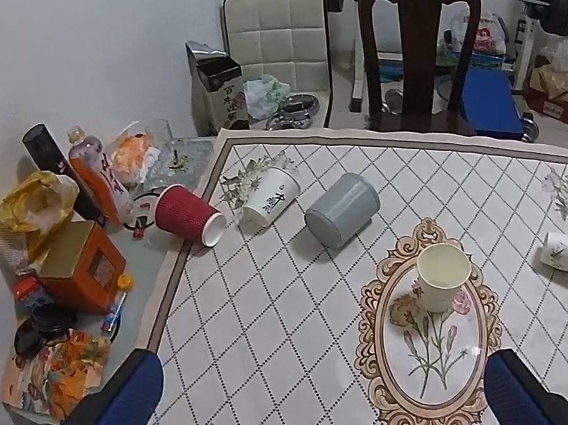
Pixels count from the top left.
Prompt: If the grey cup near (344, 209) were moved to the other side of the white cup near (443, 266), which way would it travel in the picture, right or left?
A) left
B) right
Response: B

Prompt: Seen from the reverse side of a transparent slide of this photo, which side of the grey cup near (344, 209) is the red paper cup near (185, 215) on: left or right?
A) left
B) right
Response: B

Prompt: A horizontal scan of the image sees the white cup near (443, 266) before the red paper cup near (185, 215). At which edge, left or right, does the scan finish?
A) right
B) left
Response: B

